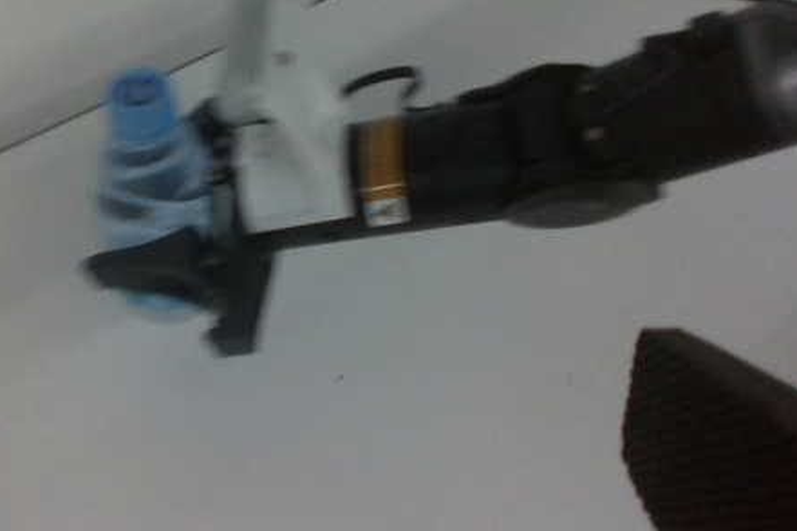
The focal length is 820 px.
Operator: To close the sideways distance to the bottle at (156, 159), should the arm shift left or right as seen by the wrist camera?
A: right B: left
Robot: B: left
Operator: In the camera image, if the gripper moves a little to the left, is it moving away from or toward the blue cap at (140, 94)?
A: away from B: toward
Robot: B: toward
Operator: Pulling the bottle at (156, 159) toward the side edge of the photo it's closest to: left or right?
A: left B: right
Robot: A: left
